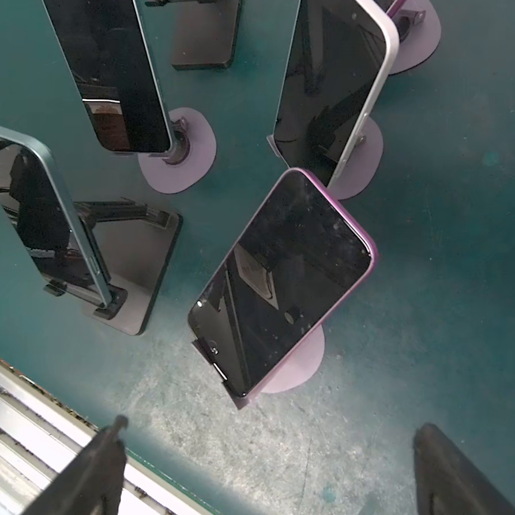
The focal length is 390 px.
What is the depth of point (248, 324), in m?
0.249
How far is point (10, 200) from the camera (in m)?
0.265
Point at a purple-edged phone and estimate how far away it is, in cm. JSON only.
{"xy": [300, 259], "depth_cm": 22.0}
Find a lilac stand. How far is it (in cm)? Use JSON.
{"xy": [296, 376], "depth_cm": 31.9}
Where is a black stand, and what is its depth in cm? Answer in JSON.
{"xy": [204, 42], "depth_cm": 40.5}
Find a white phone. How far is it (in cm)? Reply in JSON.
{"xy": [346, 35], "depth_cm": 20.2}
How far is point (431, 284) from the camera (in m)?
0.310
